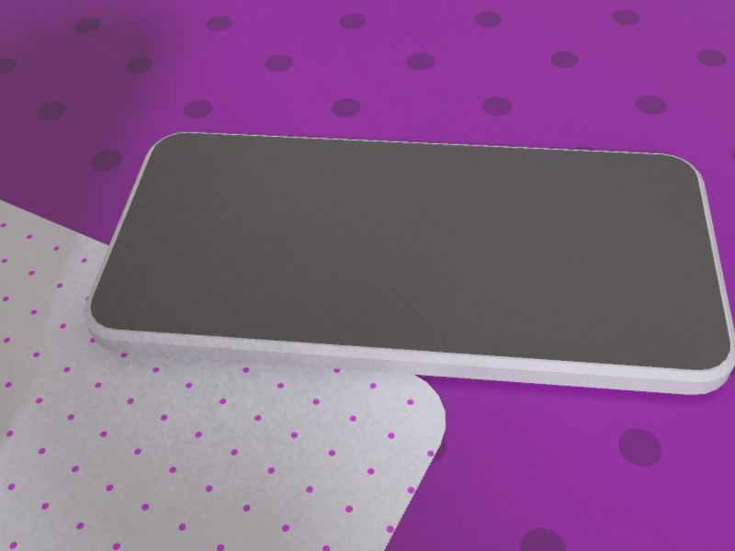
(1) Tell me how far into the scene the phone at column 420, row 262 sits, measured from the camera. (in centimetres)
Solution: 20.1 centimetres
(2) What distance is the surface at column 454, row 280 from the camera at? (in centimetres)
Solution: 19.7 centimetres
(3) How far is the surface at column 682, row 286 from where the picture was taken? (in centimetres)
Solution: 19.3 centimetres
(4) camera to the surface at column 279, row 267 distance pls
(in centimetres)
Solution: 20.1 centimetres
(5) Which one's further back, the surface at column 691, row 43 or the surface at column 325, row 333?
Solution: The surface at column 691, row 43
